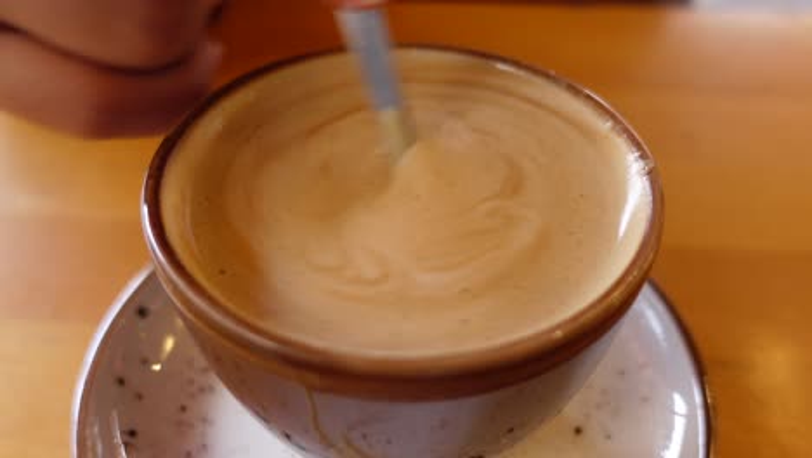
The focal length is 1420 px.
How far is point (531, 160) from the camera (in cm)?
33.7
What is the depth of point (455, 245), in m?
0.311
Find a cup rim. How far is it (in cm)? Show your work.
Pixel: (386, 366)
Opposite edges: (162, 278), (635, 288)
Apparent size = √((635 - 162)² + (288 - 278)²) = 473 px
Actual size ≈ 9.2 cm
Depth = focal length · actual size / apparent size = 1420 · 9.2 / 473 = 27.6 cm
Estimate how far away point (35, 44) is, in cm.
35.8
